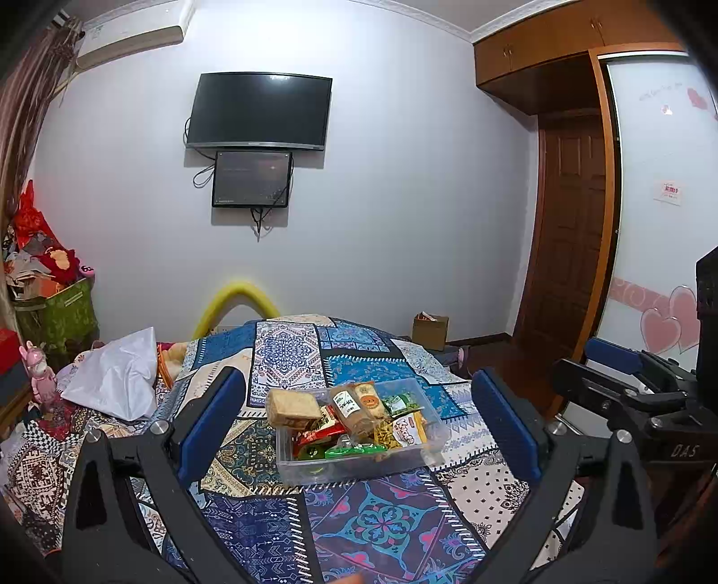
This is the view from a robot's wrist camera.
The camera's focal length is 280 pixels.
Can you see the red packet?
yes

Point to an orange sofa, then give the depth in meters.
no orange sofa visible

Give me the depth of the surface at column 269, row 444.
about 0.40 m

